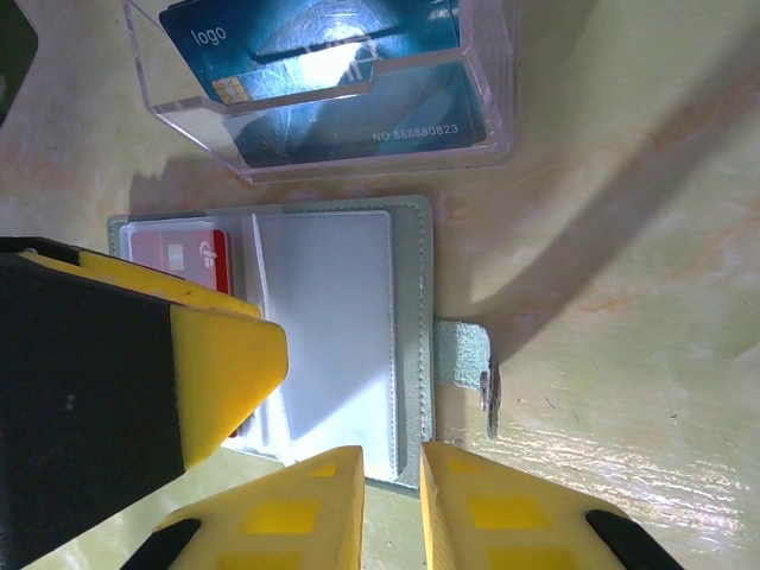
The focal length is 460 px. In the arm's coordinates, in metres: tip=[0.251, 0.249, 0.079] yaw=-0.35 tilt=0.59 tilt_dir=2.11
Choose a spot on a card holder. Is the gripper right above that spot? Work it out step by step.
Card holder: at (410, 297)
Going straight down, the gripper lands at: (482, 382)
Error right in the image ≈ -0.022 m
Error up in the image ≈ 0.028 m
Image right, in the arm's axes = (cos(yaw), sin(yaw)) = (cos(-0.35), sin(-0.35)) = (0.939, -0.343)
Image up, in the arm's axes = (-sin(yaw), cos(yaw)) = (0.343, 0.939)
Move = error right · image right + error up · image up = -0.022 · (0.939, -0.343) + 0.028 · (0.343, 0.939) = (-0.011, 0.034) m
Target = tip + move = (0.251, 0.249) + (-0.011, 0.034) = (0.240, 0.283) m
Length of the move = √((-0.011)² + 0.034²) = 0.036 m
Lined up (within 0.02 m)? 0.036 ≥ 0.02, so no
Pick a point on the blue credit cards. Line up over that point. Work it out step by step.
Blue credit cards: at (321, 71)
Going straight down, the gripper lands at: (482, 382)
Error right in the image ≈ -0.037 m
Error up in the image ≈ 0.095 m
Image right, in the arm's axes = (cos(yaw), sin(yaw)) = (cos(-0.35), sin(-0.35)) = (0.939, -0.343)
Image up, in the arm's axes = (-sin(yaw), cos(yaw)) = (0.343, 0.939)
Move = error right · image right + error up · image up = -0.037 · (0.939, -0.343) + 0.095 · (0.343, 0.939) = (-0.002, 0.102) m
Target = tip + move = (0.251, 0.249) + (-0.002, 0.102) = (0.249, 0.351) m
Length of the move = √((-0.002)² + 0.102²) = 0.102 m
Lined up before the move (within 0.02 m)? 0.102 ≥ 0.02, so no
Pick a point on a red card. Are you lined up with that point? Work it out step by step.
Red card: at (178, 255)
Going straight down, the gripper lands at: (482, 382)
Error right in the image ≈ -0.123 m
Error up in the image ≈ 0.045 m
Image right, in the arm's axes = (cos(yaw), sin(yaw)) = (cos(-0.35), sin(-0.35)) = (0.939, -0.343)
Image up, in the arm's axes = (-sin(yaw), cos(yaw)) = (0.343, 0.939)
Move = error right · image right + error up · image up = -0.123 · (0.939, -0.343) + 0.045 · (0.343, 0.939) = (-0.100, 0.084) m
Target = tip + move = (0.251, 0.249) + (-0.100, 0.084) = (0.151, 0.333) m
Length of the move = √((-0.100)² + 0.084²) = 0.131 m
Lined up (within 0.02 m)? 0.131 ≥ 0.02, so no
